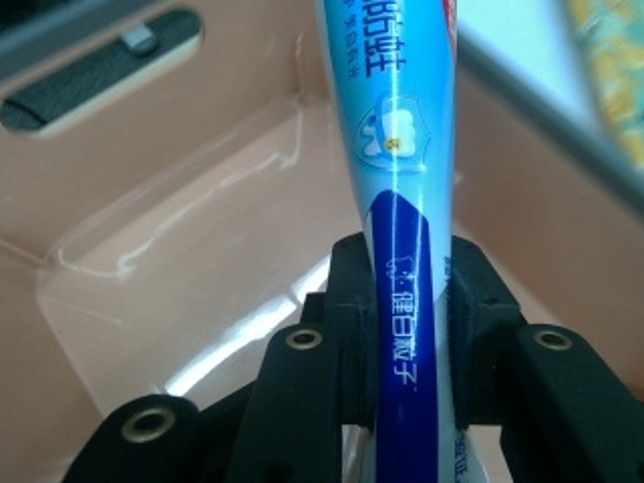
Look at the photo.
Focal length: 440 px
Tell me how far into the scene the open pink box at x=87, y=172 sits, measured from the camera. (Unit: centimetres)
20.6

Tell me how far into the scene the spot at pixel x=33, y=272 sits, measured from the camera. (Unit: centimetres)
21.6

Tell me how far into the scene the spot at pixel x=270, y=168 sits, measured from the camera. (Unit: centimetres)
23.0

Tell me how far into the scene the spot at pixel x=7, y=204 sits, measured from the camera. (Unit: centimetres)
19.1

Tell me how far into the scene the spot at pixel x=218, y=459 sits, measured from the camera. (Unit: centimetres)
6.3

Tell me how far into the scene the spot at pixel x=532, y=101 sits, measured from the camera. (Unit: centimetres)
13.3

